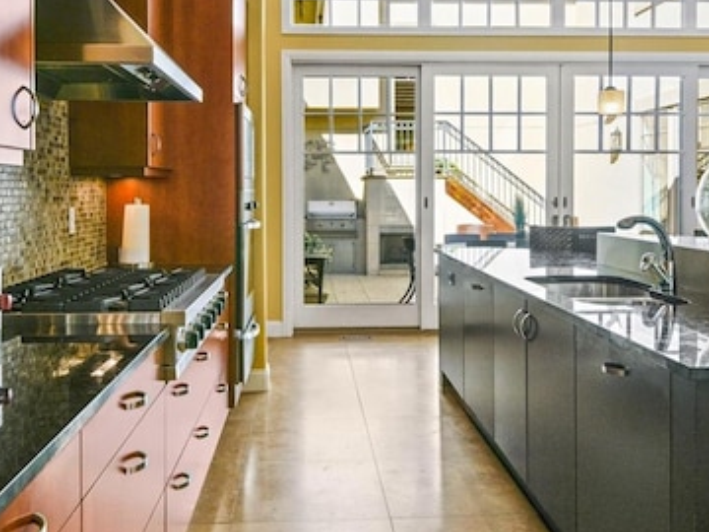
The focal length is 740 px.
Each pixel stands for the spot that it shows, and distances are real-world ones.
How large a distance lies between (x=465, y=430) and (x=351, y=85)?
3645 mm

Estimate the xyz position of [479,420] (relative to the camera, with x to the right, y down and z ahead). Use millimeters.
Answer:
(611, 755, 3686)

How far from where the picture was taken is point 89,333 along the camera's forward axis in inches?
81.2

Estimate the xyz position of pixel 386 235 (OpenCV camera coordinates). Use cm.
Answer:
(29, -28, 674)

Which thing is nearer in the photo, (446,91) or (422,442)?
(422,442)

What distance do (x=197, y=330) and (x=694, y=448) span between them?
5.08ft

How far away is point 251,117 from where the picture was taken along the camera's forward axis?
4314 millimetres

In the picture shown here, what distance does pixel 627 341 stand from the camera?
1.82 meters

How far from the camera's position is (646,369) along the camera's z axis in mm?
1773

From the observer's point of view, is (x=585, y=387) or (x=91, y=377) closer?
(x=91, y=377)

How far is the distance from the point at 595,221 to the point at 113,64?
18.2 feet

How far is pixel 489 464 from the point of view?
3433mm

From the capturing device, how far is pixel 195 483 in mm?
2699

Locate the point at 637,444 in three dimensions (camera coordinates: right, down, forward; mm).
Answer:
(686, 432, 1840)

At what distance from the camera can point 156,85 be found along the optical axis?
8.77ft

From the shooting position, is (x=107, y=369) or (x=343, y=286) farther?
(x=343, y=286)

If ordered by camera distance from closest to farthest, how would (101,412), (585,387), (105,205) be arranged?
(101,412) < (585,387) < (105,205)

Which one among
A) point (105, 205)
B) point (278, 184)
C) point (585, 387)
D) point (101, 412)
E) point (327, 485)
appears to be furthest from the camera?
point (278, 184)

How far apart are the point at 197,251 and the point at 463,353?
4.95ft

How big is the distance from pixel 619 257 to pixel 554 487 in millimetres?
1263

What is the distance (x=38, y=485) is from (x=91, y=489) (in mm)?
308

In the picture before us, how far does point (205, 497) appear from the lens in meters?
3.06

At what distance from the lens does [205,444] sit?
293 cm
